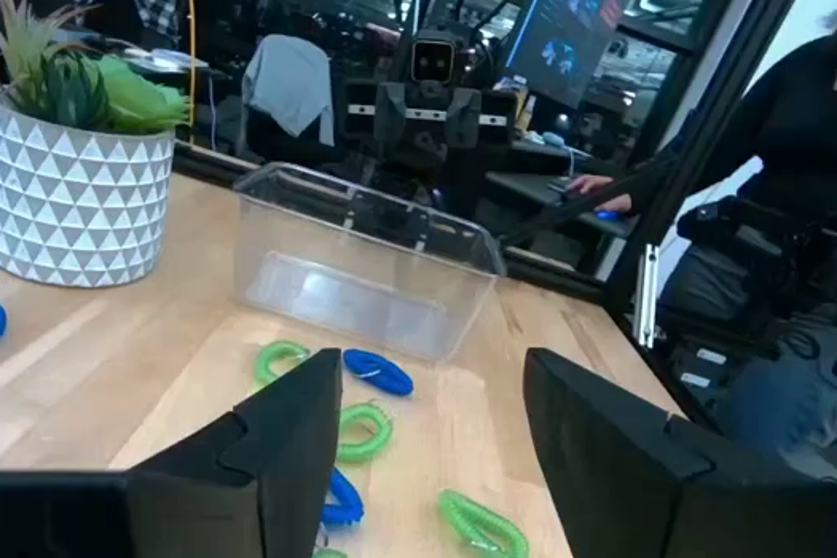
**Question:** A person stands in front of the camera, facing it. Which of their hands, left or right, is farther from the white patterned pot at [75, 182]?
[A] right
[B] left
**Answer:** B

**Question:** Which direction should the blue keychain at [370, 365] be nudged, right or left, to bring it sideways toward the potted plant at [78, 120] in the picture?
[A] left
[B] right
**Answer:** A

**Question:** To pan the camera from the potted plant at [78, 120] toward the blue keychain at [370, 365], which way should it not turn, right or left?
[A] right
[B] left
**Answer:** B

